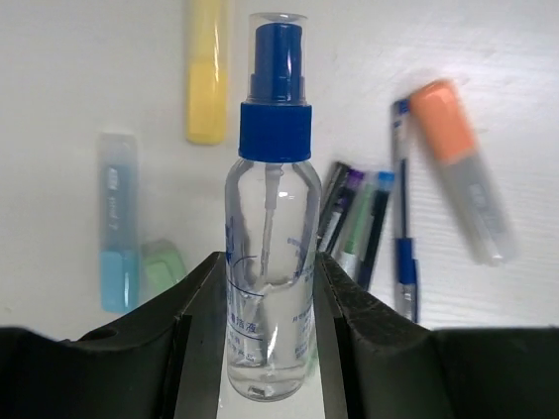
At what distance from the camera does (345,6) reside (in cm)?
22.2

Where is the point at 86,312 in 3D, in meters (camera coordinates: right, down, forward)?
(-0.134, 0.072, 0.269)

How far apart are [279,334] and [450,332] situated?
10.3 cm

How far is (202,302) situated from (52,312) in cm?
22.8

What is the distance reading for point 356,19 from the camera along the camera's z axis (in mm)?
223

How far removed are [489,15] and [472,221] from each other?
11.9 cm

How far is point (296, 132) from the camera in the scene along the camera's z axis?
0.12 metres

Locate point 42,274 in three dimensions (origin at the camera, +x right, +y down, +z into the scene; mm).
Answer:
(-163, 45, 266)

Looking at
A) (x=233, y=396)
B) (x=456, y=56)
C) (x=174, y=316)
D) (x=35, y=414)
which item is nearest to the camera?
(x=35, y=414)

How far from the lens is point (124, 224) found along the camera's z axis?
0.25 metres

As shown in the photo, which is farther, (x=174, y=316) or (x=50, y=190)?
(x=50, y=190)

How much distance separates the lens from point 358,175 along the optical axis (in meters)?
0.23

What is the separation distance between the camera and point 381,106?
0.23 meters

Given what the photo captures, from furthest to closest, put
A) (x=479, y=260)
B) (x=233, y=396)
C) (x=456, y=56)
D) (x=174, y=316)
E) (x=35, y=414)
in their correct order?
(x=233, y=396)
(x=479, y=260)
(x=456, y=56)
(x=174, y=316)
(x=35, y=414)

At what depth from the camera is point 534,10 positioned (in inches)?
8.47

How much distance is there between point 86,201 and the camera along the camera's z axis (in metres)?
0.25

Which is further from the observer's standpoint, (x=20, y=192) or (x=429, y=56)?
(x=20, y=192)

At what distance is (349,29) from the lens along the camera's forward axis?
8.82 inches

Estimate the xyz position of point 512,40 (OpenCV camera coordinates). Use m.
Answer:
(0.133, -0.097, 0.219)

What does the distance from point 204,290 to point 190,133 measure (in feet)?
0.48

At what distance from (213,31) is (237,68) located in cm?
2.5

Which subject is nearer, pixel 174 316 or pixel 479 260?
pixel 174 316

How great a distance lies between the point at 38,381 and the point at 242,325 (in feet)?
0.31
